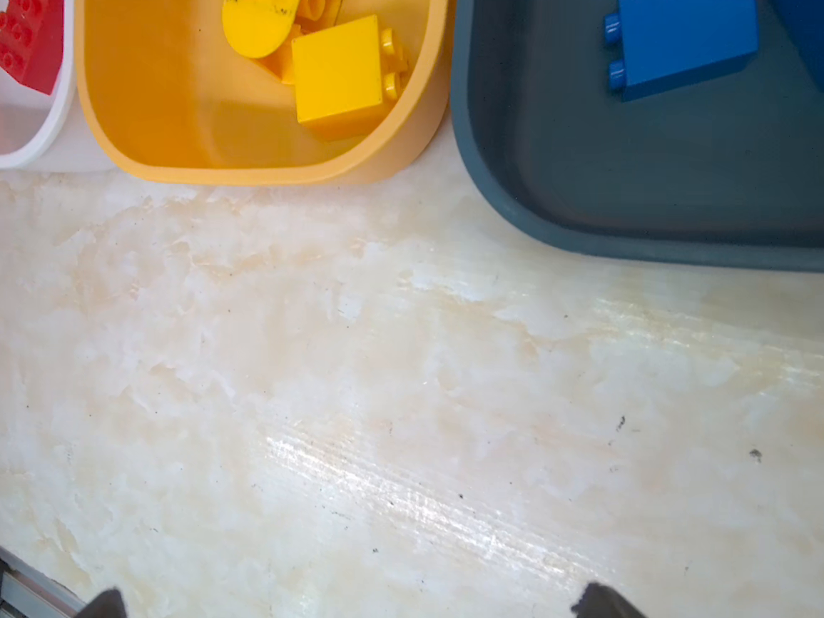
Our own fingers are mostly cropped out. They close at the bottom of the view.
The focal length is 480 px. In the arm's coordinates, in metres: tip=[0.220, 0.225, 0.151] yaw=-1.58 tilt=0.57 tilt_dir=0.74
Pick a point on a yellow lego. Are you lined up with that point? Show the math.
Yellow lego: at (349, 59)
Where the gripper would land: (469, 441)
Offset right in the image ≈ -0.043 m
Offset up in the image ≈ 0.152 m
Image right, in the arm's axes = (cos(yaw), sin(yaw)) = (cos(-1.58), sin(-1.58)) = (-0.009, -1.000)
Image up, in the arm's axes = (-sin(yaw), cos(yaw)) = (1.000, -0.009)
Move = offset right × image right + offset up × image up = -0.043 × (-0.009, -1.000) + 0.152 × (1.000, -0.009) = (0.152, 0.042) m
Target = tip + move = (0.220, 0.225) + (0.152, 0.042) = (0.372, 0.267) m
Distance to move = √(0.152² + 0.042²) = 0.158 m
Lined up (within 0.02 m)? 0.158 ≥ 0.02, so no
